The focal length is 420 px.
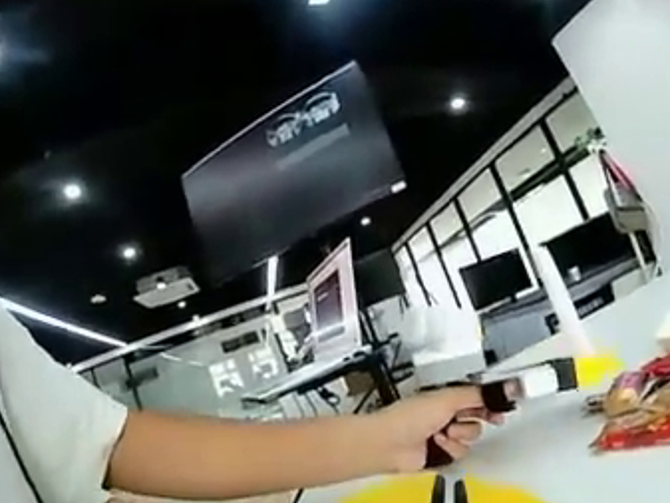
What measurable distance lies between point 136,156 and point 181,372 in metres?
2.685

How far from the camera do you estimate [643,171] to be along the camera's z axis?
2.193m

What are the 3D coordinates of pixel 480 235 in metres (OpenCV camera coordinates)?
(1.625, -0.191, 4.519)

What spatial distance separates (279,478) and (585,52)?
323.1 cm

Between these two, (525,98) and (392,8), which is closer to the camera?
(392,8)

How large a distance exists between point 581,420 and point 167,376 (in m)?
4.983

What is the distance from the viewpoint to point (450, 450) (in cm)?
33.3

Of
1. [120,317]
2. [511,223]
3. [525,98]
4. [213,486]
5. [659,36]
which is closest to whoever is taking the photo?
[213,486]

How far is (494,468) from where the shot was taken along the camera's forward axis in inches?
11.84

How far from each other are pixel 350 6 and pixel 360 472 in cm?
257.5

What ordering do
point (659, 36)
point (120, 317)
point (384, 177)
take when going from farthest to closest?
point (120, 317) > point (659, 36) > point (384, 177)

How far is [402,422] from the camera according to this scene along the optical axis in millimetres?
322

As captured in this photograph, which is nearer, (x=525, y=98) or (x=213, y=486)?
(x=213, y=486)

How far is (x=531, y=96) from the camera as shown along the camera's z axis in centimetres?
361.5

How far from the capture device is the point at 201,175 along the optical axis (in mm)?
1144

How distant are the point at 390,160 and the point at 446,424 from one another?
0.672 metres

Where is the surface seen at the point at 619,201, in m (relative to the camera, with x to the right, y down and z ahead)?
(1.775, -0.358, 2.207)

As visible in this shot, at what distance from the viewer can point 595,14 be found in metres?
2.248

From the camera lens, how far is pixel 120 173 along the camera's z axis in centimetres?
298.2

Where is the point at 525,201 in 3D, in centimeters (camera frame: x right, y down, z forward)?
(189.3, -53.0, 388.3)

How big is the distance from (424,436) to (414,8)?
2.740 meters

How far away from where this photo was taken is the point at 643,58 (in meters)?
2.017

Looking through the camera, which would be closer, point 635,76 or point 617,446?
point 617,446
